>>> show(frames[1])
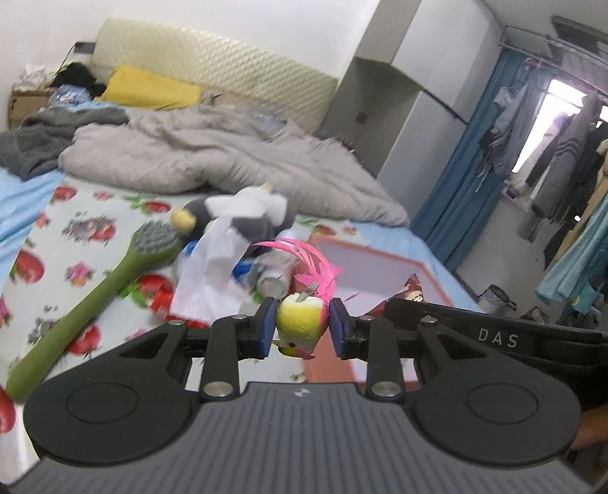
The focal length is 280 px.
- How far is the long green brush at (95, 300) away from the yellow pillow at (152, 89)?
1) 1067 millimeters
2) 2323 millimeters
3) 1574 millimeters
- 3
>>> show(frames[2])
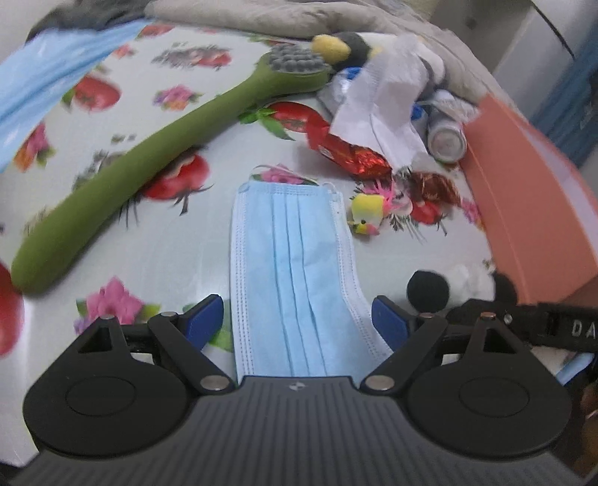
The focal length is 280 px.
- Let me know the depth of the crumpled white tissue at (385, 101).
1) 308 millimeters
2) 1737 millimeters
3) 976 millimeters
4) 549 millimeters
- 1
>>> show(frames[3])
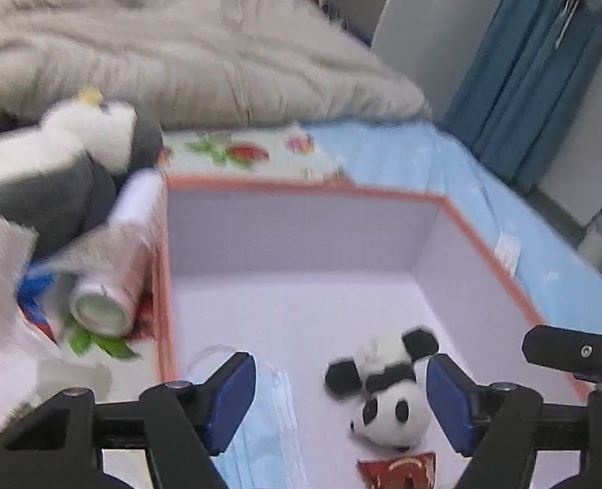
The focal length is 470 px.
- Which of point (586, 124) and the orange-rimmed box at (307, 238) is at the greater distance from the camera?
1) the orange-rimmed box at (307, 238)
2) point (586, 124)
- 2
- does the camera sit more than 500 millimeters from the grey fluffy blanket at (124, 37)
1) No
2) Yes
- 2
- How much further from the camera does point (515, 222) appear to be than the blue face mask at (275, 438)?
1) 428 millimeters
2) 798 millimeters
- 1
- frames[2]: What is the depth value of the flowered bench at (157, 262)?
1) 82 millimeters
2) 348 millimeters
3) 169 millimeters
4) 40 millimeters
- 3
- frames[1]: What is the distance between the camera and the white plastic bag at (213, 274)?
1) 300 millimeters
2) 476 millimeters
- 2
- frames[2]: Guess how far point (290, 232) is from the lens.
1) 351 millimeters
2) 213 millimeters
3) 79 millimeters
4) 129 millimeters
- 2
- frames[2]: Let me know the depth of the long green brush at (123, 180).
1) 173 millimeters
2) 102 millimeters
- 1
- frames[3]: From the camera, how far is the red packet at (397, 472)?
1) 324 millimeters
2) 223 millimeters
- 1
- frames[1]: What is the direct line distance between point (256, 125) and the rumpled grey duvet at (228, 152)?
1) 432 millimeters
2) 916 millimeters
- 1
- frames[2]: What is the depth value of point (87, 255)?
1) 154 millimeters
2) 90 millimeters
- 1
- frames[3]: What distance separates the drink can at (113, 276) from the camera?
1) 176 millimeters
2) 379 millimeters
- 2
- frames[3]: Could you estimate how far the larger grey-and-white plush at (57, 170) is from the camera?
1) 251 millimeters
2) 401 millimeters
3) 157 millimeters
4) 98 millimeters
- 2
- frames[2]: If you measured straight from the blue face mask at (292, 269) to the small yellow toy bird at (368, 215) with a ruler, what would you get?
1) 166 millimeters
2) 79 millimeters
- 2
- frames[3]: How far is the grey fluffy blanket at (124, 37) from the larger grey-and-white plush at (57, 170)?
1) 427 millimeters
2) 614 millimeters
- 1
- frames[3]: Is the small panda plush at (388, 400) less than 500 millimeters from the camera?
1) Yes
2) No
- 1
